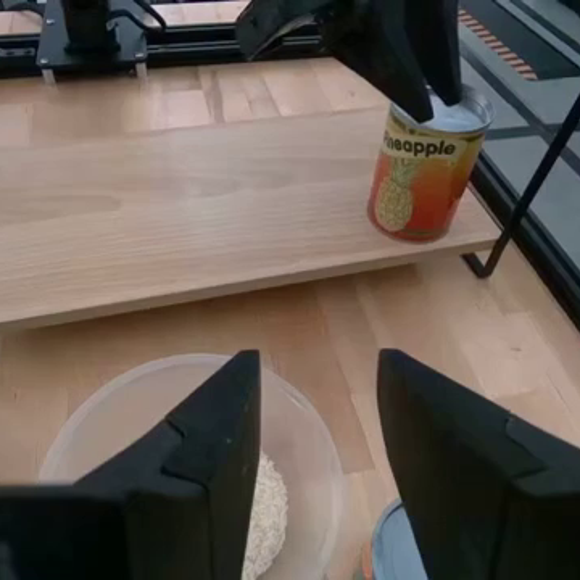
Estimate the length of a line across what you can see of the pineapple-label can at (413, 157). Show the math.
Physical size ≈ 6.6 cm
Endpoints: (378, 149), (471, 172)
Size in the image = √((471 - 378)² + (172 - 149)²) = 96 px
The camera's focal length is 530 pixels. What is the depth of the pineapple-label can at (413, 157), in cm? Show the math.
Distance = focal length · physical size / size in the image = 530 · 6.6 / 96 = 36.4 cm
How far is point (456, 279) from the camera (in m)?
0.440
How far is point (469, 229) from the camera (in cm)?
41.4
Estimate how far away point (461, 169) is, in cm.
36.0
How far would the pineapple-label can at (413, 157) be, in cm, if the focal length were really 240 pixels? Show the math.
Distance = focal length · physical size / size in the image = 240 · 6.6 / 96 = 16.5 cm
